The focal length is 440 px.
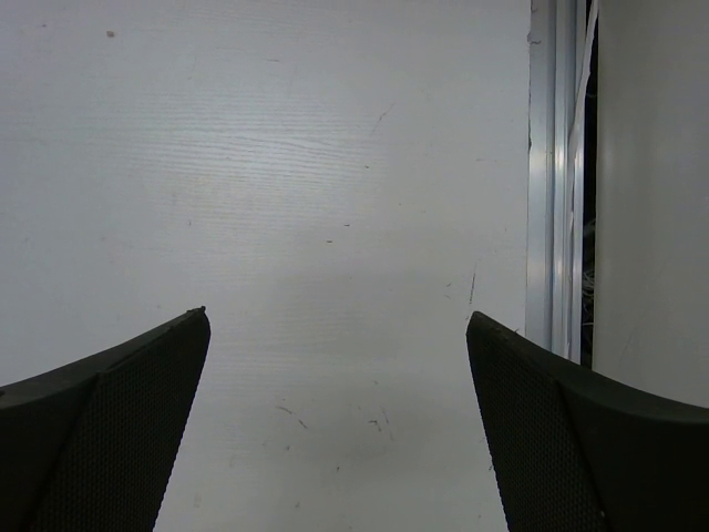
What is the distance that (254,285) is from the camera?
15.65 inches

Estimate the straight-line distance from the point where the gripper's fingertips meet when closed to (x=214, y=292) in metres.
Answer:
0.274

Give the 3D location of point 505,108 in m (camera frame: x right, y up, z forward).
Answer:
(0.145, 0.158, 0.414)

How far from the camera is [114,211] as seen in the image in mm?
386

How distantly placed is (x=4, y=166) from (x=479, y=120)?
16.95 inches

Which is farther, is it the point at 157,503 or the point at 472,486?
the point at 472,486

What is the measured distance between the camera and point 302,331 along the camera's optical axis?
402 millimetres

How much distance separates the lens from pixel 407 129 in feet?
1.331

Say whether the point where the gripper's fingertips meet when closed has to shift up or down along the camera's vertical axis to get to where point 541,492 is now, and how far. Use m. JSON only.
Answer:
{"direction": "down", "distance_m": 0.030}

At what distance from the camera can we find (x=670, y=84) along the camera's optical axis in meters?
0.382

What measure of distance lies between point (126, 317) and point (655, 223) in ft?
1.606

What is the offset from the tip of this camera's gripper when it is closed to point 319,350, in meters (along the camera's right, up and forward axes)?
(-0.026, -0.056, 0.255)

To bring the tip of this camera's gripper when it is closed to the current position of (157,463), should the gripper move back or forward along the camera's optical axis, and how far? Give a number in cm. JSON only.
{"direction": "back", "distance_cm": 3.7}

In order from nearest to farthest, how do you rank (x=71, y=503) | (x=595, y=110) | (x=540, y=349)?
(x=71, y=503) < (x=540, y=349) < (x=595, y=110)

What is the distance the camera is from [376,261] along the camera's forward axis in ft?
1.334

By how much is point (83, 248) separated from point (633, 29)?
0.562m

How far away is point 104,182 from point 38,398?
0.368 meters

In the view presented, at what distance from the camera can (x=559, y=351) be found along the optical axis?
44.1cm

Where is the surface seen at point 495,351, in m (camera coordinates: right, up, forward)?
(0.039, -0.022, 0.120)

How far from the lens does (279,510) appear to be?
40.5cm

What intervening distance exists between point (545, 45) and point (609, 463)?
1.532 ft

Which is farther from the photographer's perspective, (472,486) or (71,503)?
(472,486)

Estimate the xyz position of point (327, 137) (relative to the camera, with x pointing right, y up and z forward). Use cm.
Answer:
(-2.5, 12.4, 40.0)

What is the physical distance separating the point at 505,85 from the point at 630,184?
158 millimetres

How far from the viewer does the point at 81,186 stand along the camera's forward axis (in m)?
0.383

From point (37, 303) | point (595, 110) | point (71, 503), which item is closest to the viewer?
point (71, 503)

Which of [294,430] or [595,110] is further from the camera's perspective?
[595,110]
